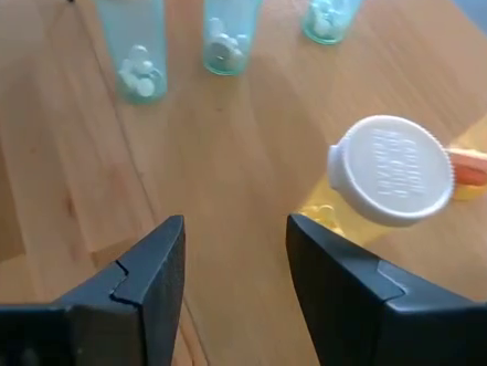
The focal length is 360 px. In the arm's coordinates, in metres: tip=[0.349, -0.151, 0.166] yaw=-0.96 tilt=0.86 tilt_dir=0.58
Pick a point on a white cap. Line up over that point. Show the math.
White cap: pixel (391, 173)
Where the gripper would land: (233, 252)
Gap right in the image ≈ 0.029 m
Gap up in the image ≈ 0.002 m
Image right, in the arm's axes = (cos(yaw), sin(yaw)) = (cos(-0.96), sin(-0.96)) = (0.574, -0.819)
Image up, in the arm's axes = (-sin(yaw), cos(yaw)) = (0.819, 0.574)
Move = gap right × image right + gap up × image up = 0.029 × (0.574, -0.819) + 0.002 × (0.819, 0.574) = (0.018, -0.023) m
Target = tip + move = (0.349, -0.151) + (0.018, -0.023) = (0.367, -0.174) m
Length of the move = √(0.018² + (-0.023)²) = 0.029 m
Lined up already (within 0.02 m)? 0.029 ≥ 0.02, so no
